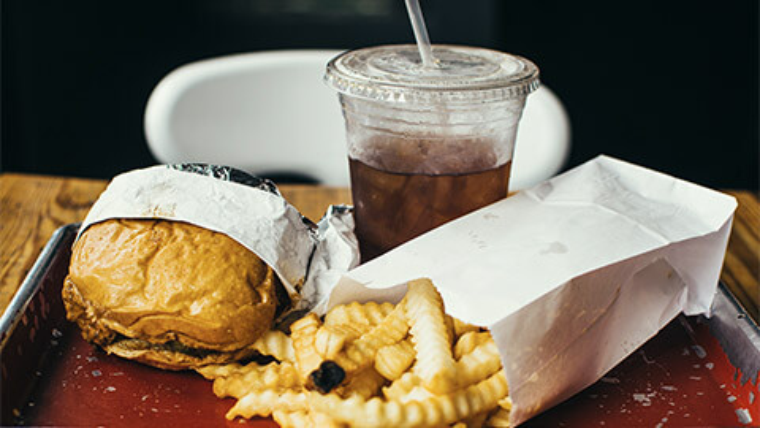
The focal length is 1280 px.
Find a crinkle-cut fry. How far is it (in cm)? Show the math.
Location: (429, 336)
Endpoints: (418, 279), (442, 392)
Size in pixels = √((442 − 418)² + (392 − 279)²) = 116 px
Real size ≈ 5.1 cm
Distance = focal length × real size / size in pixels = 1280 × 5.1 / 116 = 56.3 cm
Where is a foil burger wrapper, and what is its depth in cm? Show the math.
Location: (239, 221)
Endpoints: (113, 179), (357, 262)
Size in pixels = √((357 − 113)² + (262 − 179)²) = 258 px
Real size ≈ 12.6 cm
Distance = focal length × real size / size in pixels = 1280 × 12.6 / 258 = 62.5 cm
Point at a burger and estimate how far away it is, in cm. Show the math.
Location: (168, 292)
Endpoints: (67, 276), (276, 311)
Size in pixels = √((276 − 67)² + (311 − 276)²) = 212 px
Real size ≈ 9.8 cm
Distance = focal length × real size / size in pixels = 1280 × 9.8 / 212 = 59.2 cm
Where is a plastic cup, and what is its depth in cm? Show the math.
Location: (426, 135)
Endpoints: (357, 236), (485, 49)
Size in pixels = √((485 − 357)² + (236 − 49)²) = 227 px
Real size ≈ 11.8 cm
Distance = focal length × real size / size in pixels = 1280 × 11.8 / 227 = 66.5 cm
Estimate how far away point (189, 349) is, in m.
0.598
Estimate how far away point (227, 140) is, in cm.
96.5
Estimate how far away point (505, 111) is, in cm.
66.5
